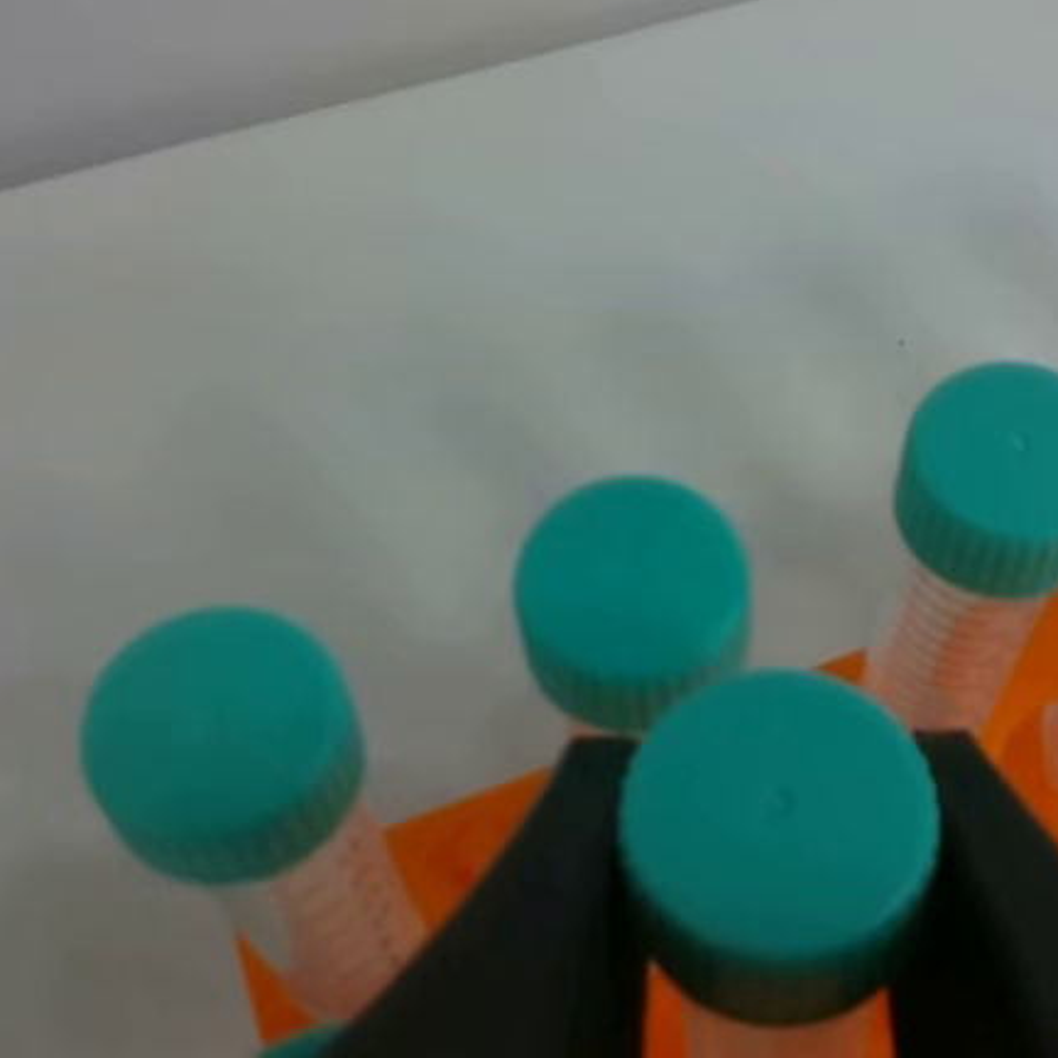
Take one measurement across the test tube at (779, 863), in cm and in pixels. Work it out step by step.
Real size ≈ 1.9 cm
Edge pixels: (620, 863), (936, 863)
Apparent size = 936 − 620 = 316 px
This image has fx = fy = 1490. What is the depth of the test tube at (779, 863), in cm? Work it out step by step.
Distance = focal length × real size ÷ apparent size = 1490 × 1.9 ÷ 316 = 9.0 cm
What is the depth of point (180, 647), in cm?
11.9
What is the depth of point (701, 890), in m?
0.088
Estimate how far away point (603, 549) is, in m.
0.127
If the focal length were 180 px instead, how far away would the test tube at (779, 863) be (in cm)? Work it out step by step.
Distance = focal length × real size ÷ apparent size = 180 × 1.9 ÷ 316 = 1.1 cm
